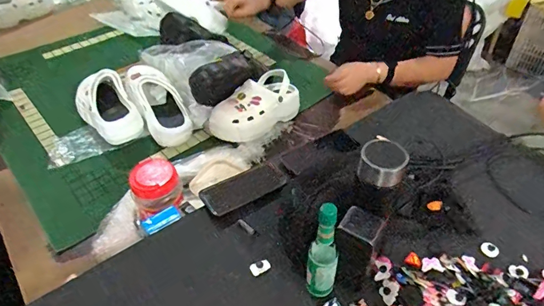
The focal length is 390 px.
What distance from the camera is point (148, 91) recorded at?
943 mm

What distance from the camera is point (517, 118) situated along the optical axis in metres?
2.034

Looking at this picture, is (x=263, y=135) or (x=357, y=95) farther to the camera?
(x=357, y=95)

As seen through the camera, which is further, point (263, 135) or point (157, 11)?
point (157, 11)

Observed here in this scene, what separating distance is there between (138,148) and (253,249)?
0.449m

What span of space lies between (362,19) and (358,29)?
0.031m

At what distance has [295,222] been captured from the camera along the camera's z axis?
656 mm

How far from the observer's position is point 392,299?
57.1 centimetres

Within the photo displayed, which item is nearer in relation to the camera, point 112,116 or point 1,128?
point 112,116

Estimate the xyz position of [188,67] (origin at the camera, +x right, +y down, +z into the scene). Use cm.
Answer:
(-22.1, -22.6, 104.6)

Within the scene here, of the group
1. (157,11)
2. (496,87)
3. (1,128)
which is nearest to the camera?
(1,128)

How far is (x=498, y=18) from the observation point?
2.121 metres

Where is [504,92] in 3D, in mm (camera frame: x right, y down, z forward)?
(1201, -312, 2036)

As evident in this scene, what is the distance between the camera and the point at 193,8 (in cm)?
123.7

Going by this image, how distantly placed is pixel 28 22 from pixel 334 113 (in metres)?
1.038

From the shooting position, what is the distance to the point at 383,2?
1.136 meters

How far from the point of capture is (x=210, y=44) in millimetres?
1070

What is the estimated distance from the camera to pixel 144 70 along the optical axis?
39.01 inches

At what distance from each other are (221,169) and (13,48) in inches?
38.81

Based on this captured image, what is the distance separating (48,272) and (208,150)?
0.409 meters

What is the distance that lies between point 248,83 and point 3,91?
24.92 inches

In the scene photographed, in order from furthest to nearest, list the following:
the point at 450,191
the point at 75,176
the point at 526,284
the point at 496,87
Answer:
the point at 496,87, the point at 75,176, the point at 450,191, the point at 526,284

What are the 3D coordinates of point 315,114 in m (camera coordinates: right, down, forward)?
(0.118, -0.105, 1.073)
